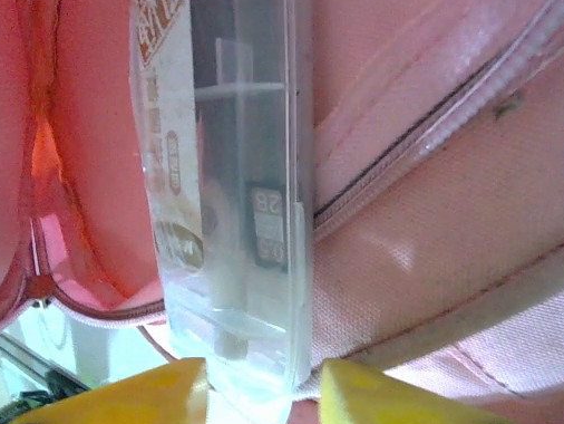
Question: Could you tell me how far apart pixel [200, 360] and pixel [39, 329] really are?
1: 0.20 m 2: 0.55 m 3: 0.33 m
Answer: 2

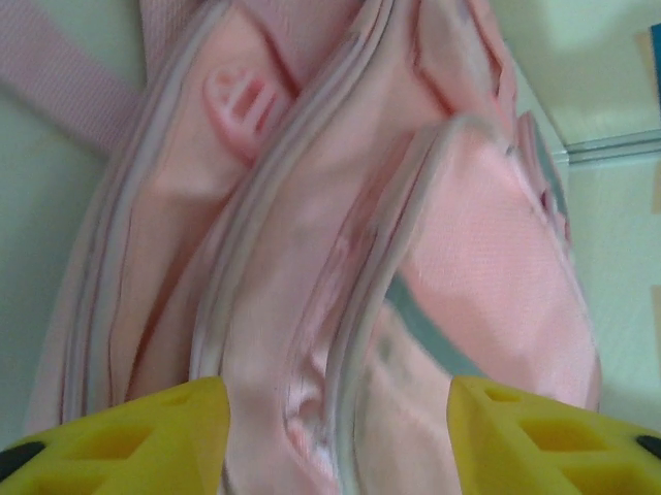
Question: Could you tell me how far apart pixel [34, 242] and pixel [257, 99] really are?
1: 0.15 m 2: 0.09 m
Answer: 2

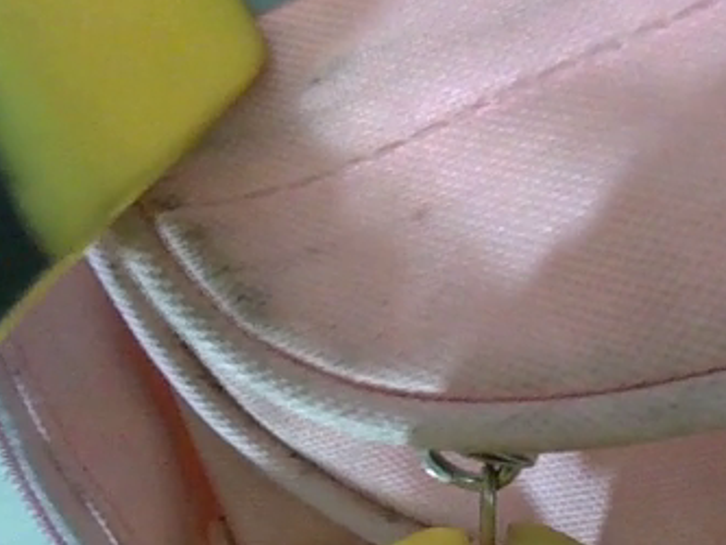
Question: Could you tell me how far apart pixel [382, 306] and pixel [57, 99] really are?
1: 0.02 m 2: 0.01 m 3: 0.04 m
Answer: 3

